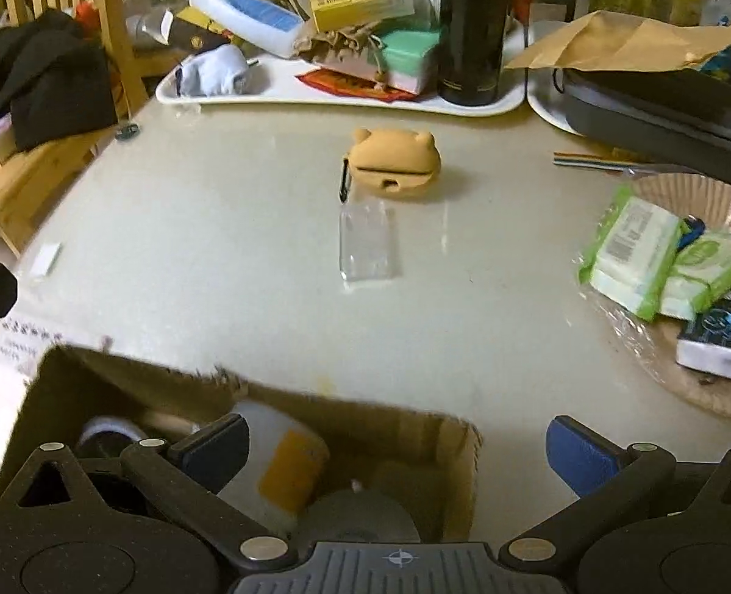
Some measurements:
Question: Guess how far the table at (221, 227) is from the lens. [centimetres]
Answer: 35.8 centimetres.

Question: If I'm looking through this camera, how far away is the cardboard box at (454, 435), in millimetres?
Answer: The depth is 185 millimetres.

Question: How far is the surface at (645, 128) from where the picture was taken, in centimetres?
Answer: About 30.8 centimetres from the camera.

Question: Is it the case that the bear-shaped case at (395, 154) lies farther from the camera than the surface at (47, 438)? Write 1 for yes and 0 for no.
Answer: 1

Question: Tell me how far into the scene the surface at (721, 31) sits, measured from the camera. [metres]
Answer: 0.243 metres from the camera.

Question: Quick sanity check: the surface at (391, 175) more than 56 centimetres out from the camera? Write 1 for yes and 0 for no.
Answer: 0

